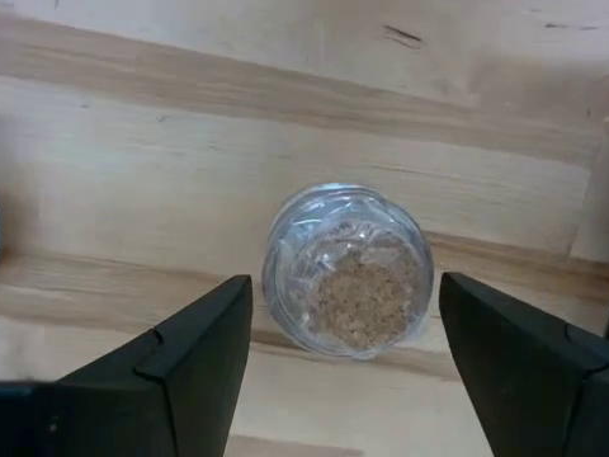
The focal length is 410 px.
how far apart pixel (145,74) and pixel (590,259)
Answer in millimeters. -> 171
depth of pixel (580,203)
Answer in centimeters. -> 14.6
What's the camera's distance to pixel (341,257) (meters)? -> 0.088
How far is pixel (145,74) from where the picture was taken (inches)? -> 5.3
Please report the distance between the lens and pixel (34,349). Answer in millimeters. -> 149
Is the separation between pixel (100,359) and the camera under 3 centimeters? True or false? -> false
